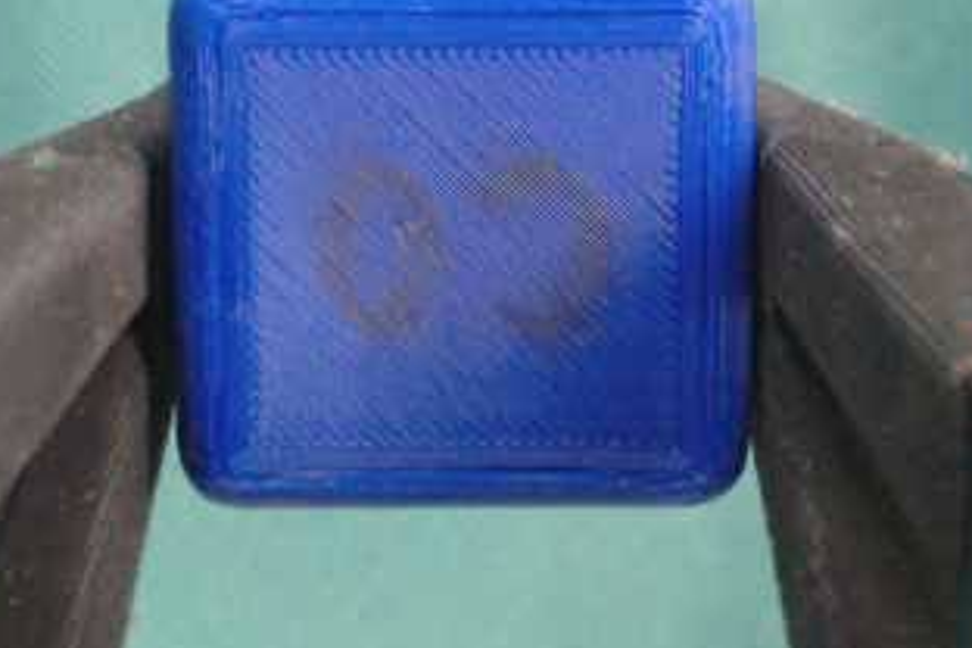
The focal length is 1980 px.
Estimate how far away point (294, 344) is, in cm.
13.5
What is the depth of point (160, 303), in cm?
14.0
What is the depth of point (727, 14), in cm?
13.4
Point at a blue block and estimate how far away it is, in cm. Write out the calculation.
Location: (459, 213)
Edge pixels: (172, 218), (752, 218)
Size in the image = 752 - 172 = 580 px
True size: about 4.0 cm
Depth = focal length * true size / size in the image = 1980 * 4.0 / 580 = 13.7 cm
